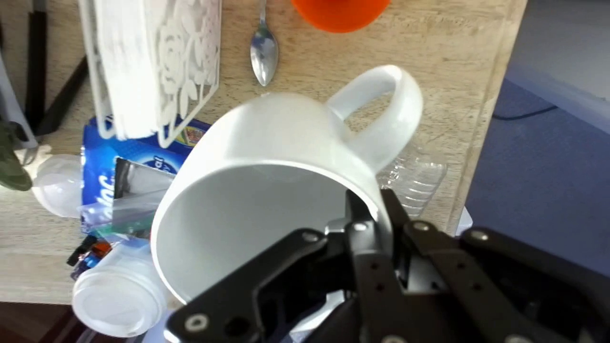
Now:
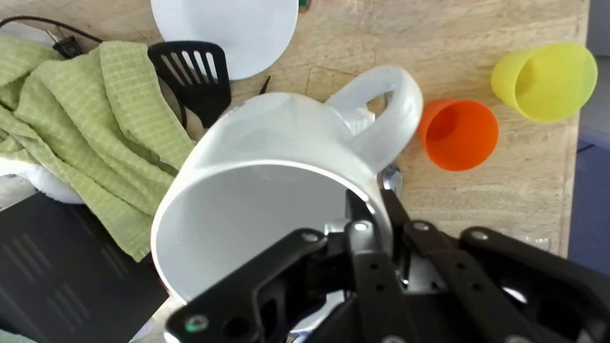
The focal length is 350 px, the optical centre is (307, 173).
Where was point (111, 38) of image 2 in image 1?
out of view
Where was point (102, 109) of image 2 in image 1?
out of view
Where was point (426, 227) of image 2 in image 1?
on the gripper
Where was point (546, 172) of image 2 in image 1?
[459, 88]
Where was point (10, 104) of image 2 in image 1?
out of view
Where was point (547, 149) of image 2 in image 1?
[468, 55]
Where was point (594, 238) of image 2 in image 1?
[509, 208]
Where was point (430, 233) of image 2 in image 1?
on the gripper
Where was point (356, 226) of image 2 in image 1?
moved
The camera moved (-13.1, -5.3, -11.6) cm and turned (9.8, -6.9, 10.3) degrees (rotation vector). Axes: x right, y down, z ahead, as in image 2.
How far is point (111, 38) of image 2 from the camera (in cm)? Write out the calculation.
In image 1: out of view, so can't triangulate
Depth ≈ 44.0 cm
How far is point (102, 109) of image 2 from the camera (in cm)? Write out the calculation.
In image 1: out of view, so can't triangulate
Depth ≈ 42.8 cm
